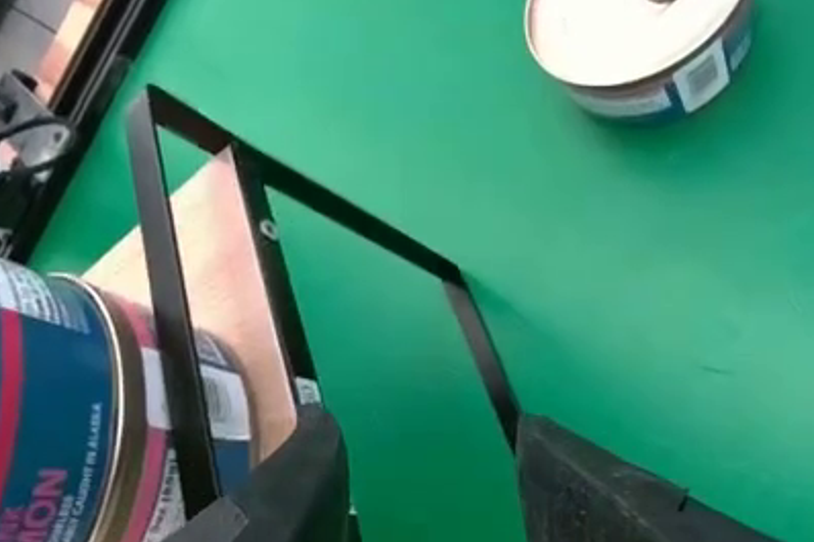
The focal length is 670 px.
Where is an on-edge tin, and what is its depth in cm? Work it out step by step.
Position in the image: (637, 17)
Opposite edges: (526, 38), (749, 38)
Span in pixels = 749 - 526 = 223 px
True span ≈ 8.5 cm
Depth = focal length · true span / span in pixels = 670 · 8.5 / 223 = 25.5 cm
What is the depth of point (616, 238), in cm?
28.7
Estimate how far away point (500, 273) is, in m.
0.316
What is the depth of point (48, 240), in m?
0.579
